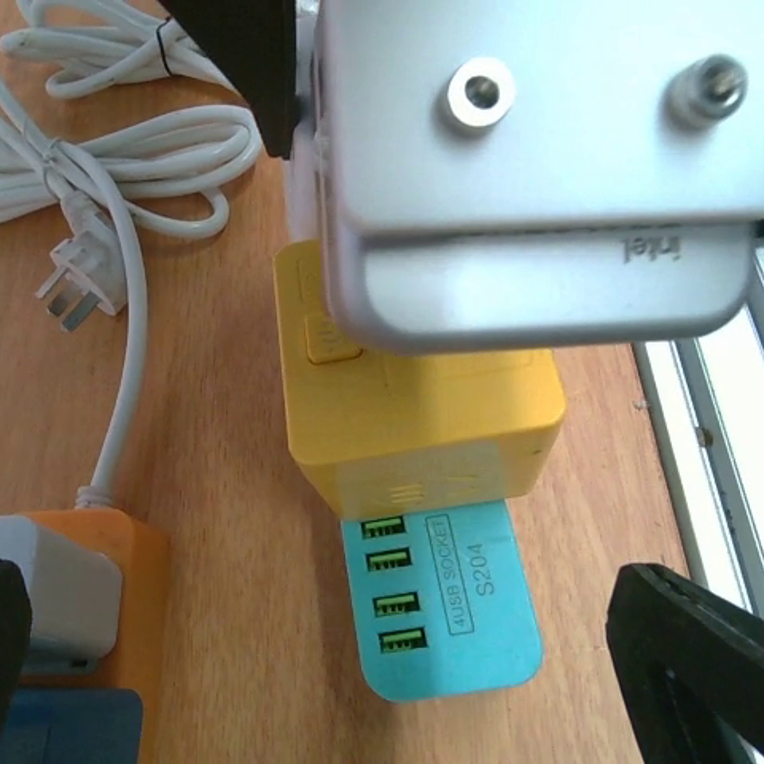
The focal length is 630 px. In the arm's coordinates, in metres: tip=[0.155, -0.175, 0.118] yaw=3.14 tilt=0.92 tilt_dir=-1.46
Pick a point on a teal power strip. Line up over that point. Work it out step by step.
Teal power strip: pixel (463, 613)
Spot straight below the gripper: (363, 636)
Offset right in the picture ≈ 0.028 m
Offset up in the picture ≈ 0.005 m
Picture right, in the arm's axes = (cos(yaw), sin(yaw)) = (cos(3.14), sin(3.14)) = (-1.000, 0.002)
Picture up, in the arm's axes = (-sin(yaw), cos(yaw)) = (-0.002, -1.000)
Move = offset right * picture right + offset up * picture up = 0.028 * (-1.000, 0.002) + 0.005 * (-0.002, -1.000) = (-0.028, -0.005) m
Target = tip + move = (0.155, -0.175) + (-0.028, -0.005) = (0.127, -0.180) m
Distance to move = sqrt((-0.028)^2 + (-0.005)^2) = 0.028 m
Lined up already (within 0.02 m)? 0.028 >= 0.02, so no
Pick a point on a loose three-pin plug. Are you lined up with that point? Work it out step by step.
Loose three-pin plug: pixel (66, 295)
Spot straight below the gripper: (363, 636)
Offset right in the picture ≈ -0.120 m
Offset up in the picture ≈ 0.130 m
Picture right, in the arm's axes = (cos(yaw), sin(yaw)) = (cos(3.14), sin(3.14)) = (-1.000, 0.002)
Picture up, in the arm's axes = (-sin(yaw), cos(yaw)) = (-0.002, -1.000)
Move = offset right * picture right + offset up * picture up = -0.120 * (-1.000, 0.002) + 0.130 * (-0.002, -1.000) = (0.120, -0.130) m
Target = tip + move = (0.155, -0.175) + (0.120, -0.130) = (0.275, -0.305) m
Distance to move = sqrt(0.120^2 + (-0.130)^2) = 0.177 m
Lined up (within 0.02 m)? 0.177 >= 0.02, so no
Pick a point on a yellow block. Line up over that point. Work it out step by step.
Yellow block: pixel (424, 422)
Spot straight below the gripper: (363, 636)
Offset right in the picture ≈ 0.019 m
Offset up in the picture ≈ 0.038 m
Picture right, in the arm's axes = (cos(yaw), sin(yaw)) = (cos(3.14), sin(3.14)) = (-1.000, 0.002)
Picture up, in the arm's axes = (-sin(yaw), cos(yaw)) = (-0.002, -1.000)
Move = offset right * picture right + offset up * picture up = 0.019 * (-1.000, 0.002) + 0.038 * (-0.002, -1.000) = (-0.019, -0.038) m
Target = tip + move = (0.155, -0.175) + (-0.019, -0.038) = (0.136, -0.213) m
Distance to move = sqrt((-0.019)^2 + (-0.038)^2) = 0.042 m
Lined up already (within 0.02 m)? 0.042 >= 0.02, so no
